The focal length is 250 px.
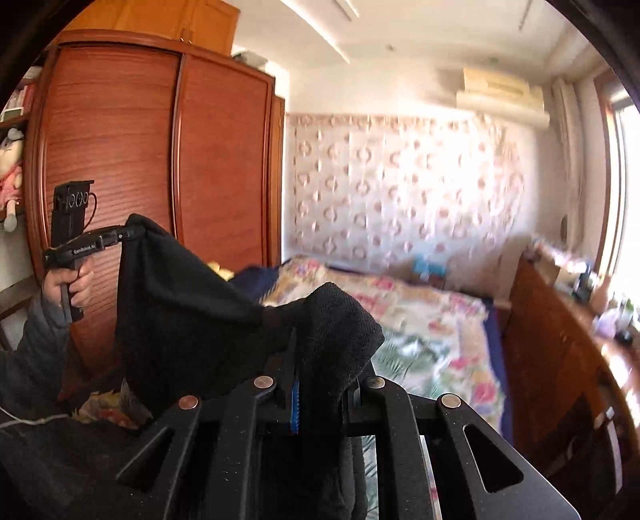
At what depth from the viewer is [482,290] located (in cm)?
191.7

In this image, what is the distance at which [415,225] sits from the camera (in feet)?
6.85

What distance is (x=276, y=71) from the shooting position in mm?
1967

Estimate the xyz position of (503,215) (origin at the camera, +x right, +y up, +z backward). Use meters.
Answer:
(1.655, 0.515, -1.661)

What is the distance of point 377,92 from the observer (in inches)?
73.12

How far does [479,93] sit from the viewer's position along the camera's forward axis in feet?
4.24

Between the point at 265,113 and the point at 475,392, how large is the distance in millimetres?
1846

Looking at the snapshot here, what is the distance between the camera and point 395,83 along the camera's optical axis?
5.747ft

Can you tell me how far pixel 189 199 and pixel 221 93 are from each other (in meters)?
0.62

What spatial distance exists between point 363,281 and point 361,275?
0.10m

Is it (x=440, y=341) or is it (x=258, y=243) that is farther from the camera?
(x=258, y=243)

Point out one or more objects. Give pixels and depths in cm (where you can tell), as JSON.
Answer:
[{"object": "black cloth", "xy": [192, 304]}, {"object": "bed", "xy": [432, 320], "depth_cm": 118.9}]

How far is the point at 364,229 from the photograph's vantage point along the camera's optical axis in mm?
2318

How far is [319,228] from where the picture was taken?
2.53 metres

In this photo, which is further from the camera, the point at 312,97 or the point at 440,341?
the point at 312,97

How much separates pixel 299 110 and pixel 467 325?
2529mm

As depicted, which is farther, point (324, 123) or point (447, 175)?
point (324, 123)

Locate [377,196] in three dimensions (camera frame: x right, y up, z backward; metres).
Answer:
(0.577, 0.719, -2.167)
